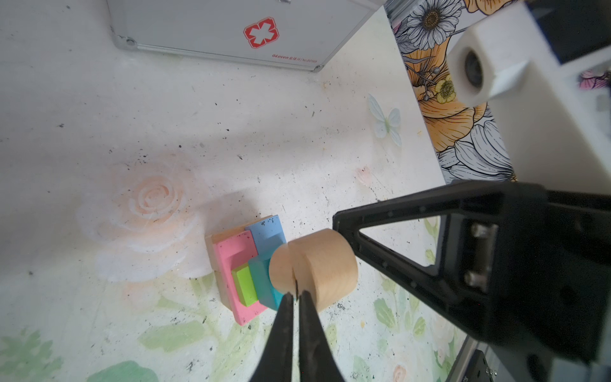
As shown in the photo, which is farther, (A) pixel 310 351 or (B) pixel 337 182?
(B) pixel 337 182

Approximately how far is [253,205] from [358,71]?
0.325 m

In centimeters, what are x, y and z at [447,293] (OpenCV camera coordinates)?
(7.2, 4.9, 10.3)

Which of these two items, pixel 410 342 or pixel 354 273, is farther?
pixel 410 342

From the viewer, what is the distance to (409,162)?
17.15 inches

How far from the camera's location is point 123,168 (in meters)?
0.177

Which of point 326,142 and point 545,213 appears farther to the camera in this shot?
point 326,142

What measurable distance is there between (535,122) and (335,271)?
0.108 meters

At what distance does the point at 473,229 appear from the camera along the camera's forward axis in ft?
0.319

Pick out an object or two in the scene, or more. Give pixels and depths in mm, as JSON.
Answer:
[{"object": "round top block", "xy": [314, 267], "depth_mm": 100}]

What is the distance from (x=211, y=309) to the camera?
18.9 cm

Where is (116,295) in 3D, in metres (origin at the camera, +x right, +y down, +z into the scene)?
(-0.134, 0.077, 0.158)

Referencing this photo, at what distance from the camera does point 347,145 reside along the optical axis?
341 mm

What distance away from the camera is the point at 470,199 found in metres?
0.095

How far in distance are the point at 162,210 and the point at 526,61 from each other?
0.794 feet

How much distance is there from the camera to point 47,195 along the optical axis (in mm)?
150

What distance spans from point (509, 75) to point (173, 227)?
234 mm

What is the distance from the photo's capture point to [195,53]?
225mm
